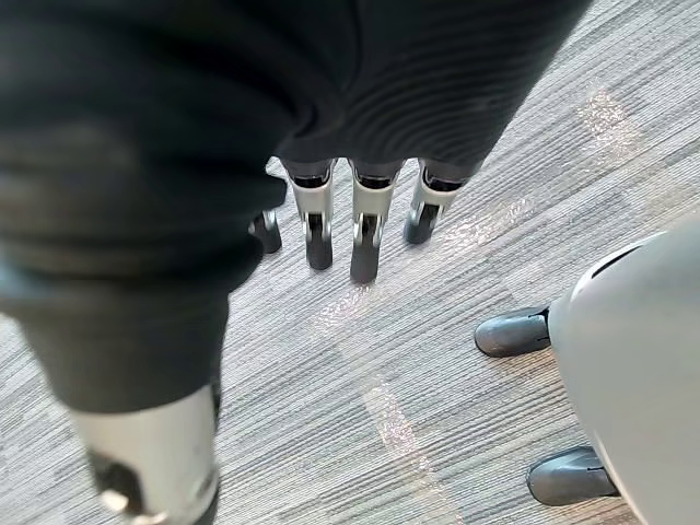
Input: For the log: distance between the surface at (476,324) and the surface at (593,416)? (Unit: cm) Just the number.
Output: 35.4
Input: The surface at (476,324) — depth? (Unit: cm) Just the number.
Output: 51.9
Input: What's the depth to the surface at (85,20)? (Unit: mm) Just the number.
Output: 30
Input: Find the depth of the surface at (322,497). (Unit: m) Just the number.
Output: 0.584
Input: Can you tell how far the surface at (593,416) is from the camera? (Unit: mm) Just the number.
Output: 174
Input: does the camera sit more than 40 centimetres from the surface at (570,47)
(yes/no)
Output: yes
